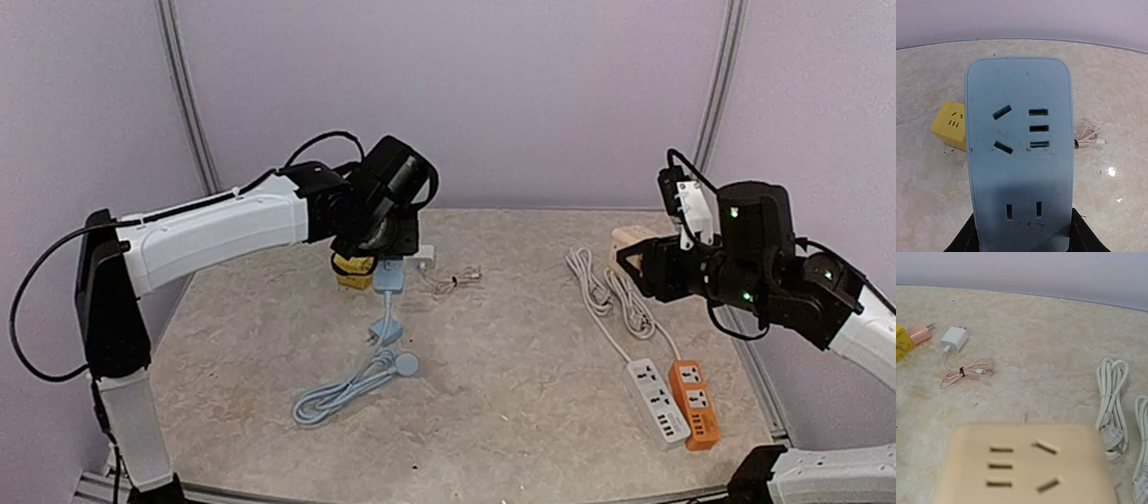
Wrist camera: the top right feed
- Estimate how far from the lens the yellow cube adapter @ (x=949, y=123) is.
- 10.4 in
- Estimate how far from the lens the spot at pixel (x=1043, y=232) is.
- 2.9 in
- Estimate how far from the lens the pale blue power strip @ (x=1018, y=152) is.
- 2.8 in
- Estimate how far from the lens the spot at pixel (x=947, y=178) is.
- 11.4 in
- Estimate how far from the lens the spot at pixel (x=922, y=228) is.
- 9.9 in
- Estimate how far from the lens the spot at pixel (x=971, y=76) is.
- 2.7 in
